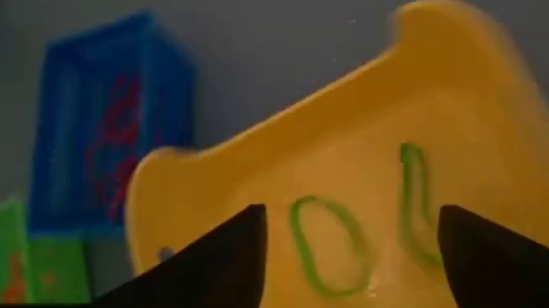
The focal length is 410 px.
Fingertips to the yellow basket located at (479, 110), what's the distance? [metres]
0.146 m.
